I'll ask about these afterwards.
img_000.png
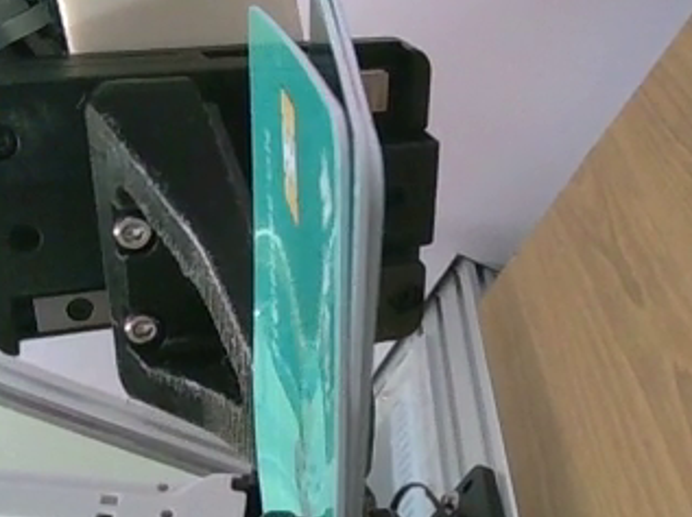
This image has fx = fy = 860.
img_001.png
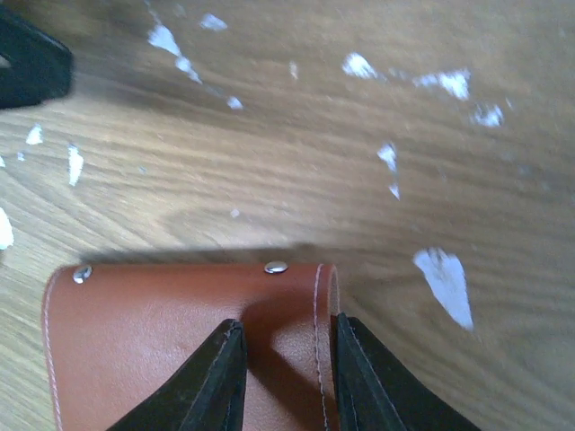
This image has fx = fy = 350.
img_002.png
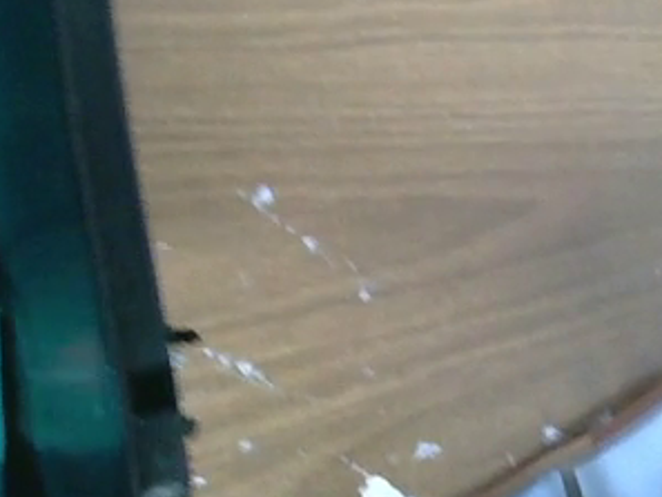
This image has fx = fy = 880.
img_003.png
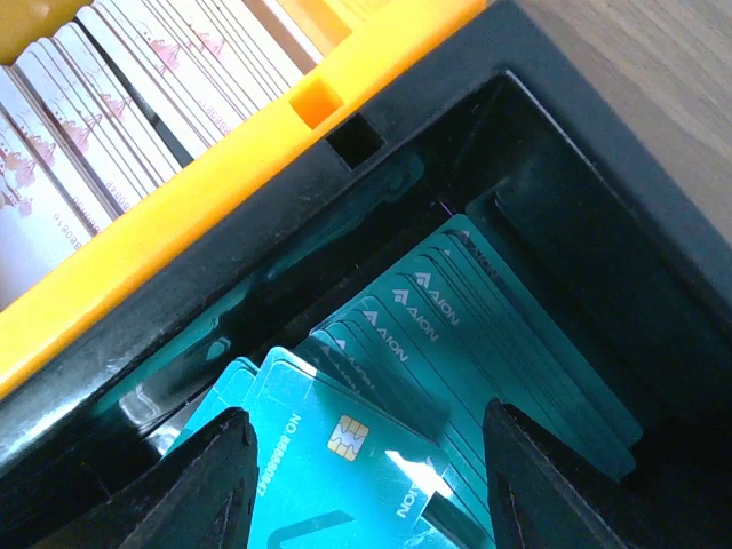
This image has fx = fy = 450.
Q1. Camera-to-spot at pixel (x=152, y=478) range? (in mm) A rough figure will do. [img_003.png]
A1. approx. 63 mm

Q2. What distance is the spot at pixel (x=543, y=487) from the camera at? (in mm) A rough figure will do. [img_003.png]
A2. approx. 69 mm

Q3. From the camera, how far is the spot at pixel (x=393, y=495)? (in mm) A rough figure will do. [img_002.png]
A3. approx. 241 mm

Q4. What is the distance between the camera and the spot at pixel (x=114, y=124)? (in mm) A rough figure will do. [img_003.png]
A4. approx. 140 mm

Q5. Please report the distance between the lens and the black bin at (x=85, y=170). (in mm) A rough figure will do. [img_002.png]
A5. approx. 129 mm

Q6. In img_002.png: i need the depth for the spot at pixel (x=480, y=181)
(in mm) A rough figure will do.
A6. approx. 273 mm

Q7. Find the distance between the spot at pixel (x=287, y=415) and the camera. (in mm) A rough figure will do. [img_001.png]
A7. approx. 91 mm

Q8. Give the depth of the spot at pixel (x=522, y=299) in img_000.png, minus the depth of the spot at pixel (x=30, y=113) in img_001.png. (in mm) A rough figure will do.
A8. 442 mm

